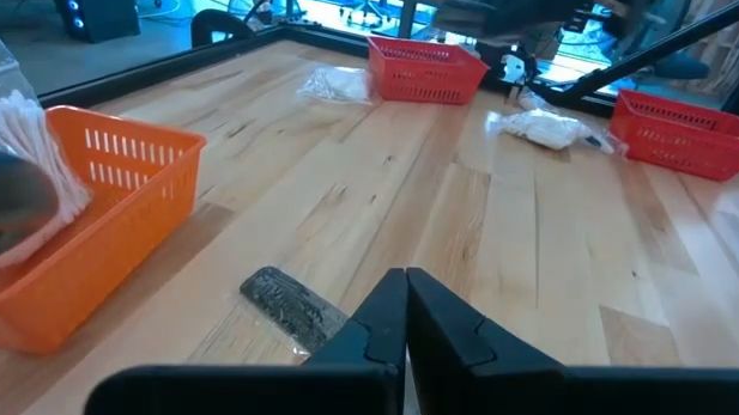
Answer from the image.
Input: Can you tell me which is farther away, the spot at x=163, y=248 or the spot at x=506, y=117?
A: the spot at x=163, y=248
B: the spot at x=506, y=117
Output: B
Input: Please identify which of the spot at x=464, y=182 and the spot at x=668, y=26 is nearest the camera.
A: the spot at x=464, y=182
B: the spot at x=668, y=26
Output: A
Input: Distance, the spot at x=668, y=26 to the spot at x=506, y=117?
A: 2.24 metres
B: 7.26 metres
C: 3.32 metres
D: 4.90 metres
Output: C
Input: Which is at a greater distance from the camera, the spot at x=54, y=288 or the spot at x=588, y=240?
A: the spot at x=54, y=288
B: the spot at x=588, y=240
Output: B
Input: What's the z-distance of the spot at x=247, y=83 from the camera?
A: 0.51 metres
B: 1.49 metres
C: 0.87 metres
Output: A
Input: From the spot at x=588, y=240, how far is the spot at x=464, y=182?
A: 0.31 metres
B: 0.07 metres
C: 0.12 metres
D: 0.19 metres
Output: C
